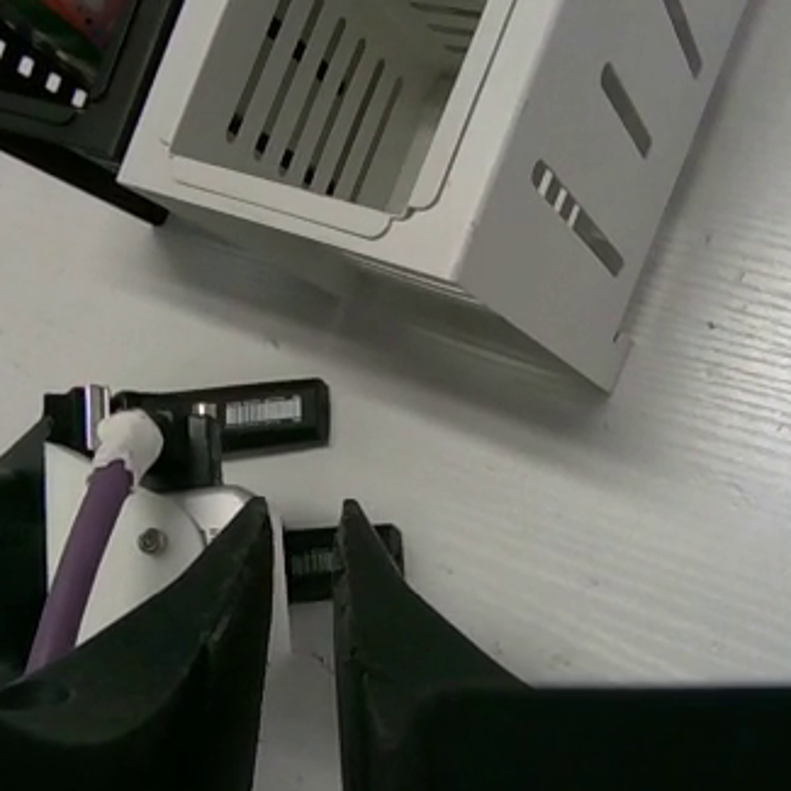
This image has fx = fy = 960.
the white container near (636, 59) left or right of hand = Right
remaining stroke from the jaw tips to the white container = 5.4 inches
